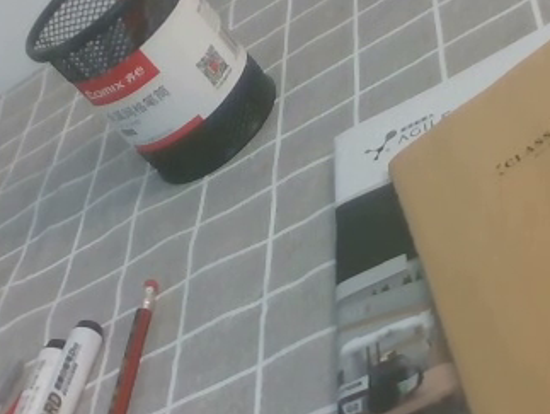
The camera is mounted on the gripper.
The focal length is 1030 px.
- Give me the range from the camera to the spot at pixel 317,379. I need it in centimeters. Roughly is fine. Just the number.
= 38
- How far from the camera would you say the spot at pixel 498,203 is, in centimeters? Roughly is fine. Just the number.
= 36
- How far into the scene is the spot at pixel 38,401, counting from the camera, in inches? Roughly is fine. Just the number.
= 18
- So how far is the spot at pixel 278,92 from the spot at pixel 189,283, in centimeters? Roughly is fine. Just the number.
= 13
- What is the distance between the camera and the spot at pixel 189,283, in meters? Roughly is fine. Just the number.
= 0.49
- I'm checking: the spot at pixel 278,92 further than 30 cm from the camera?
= yes
